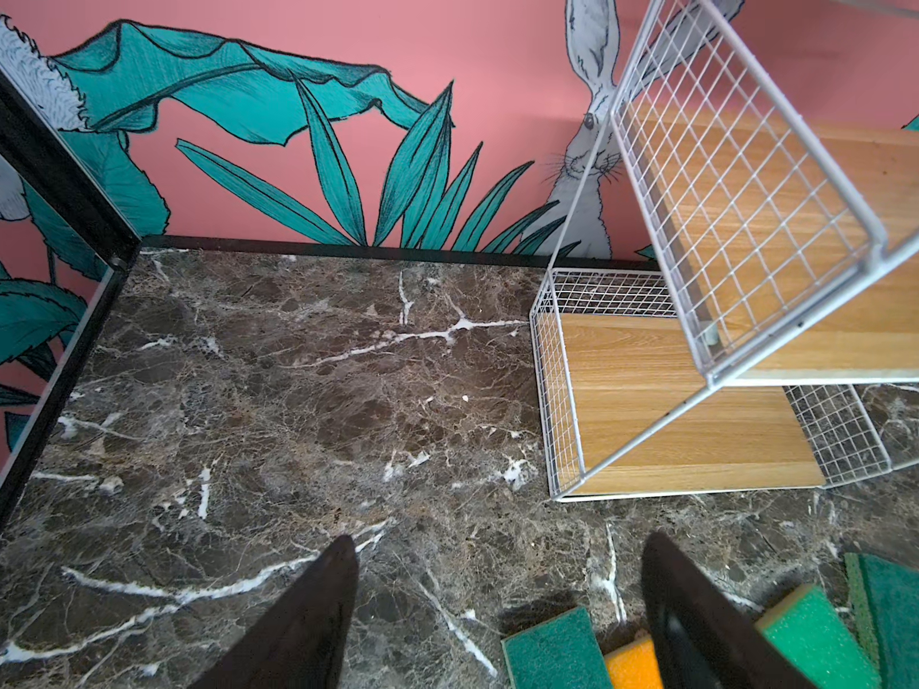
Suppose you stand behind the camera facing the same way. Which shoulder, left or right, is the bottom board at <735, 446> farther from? Left
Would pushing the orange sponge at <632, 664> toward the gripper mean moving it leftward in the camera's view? Yes
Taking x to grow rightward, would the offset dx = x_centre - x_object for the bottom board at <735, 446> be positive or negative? Negative
